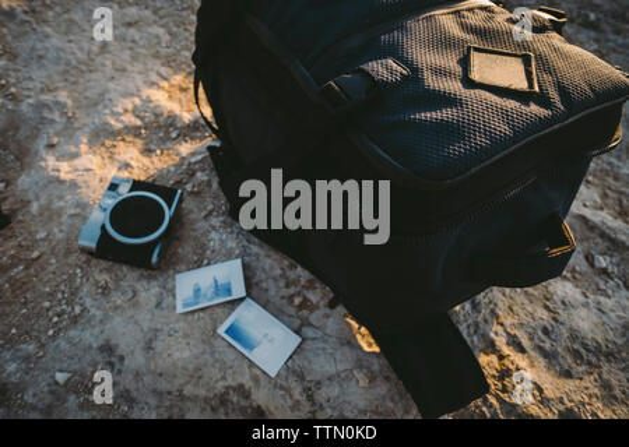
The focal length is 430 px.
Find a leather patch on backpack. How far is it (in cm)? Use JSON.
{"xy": [502, 69], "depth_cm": 38.2}
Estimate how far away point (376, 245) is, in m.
0.39
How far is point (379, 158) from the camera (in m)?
0.35
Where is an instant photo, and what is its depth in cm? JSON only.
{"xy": [260, 337], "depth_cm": 49.7}
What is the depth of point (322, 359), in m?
0.50
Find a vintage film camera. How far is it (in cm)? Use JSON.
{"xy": [130, 222], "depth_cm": 49.9}
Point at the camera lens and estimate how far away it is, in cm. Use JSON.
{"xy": [137, 218], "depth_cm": 50.3}
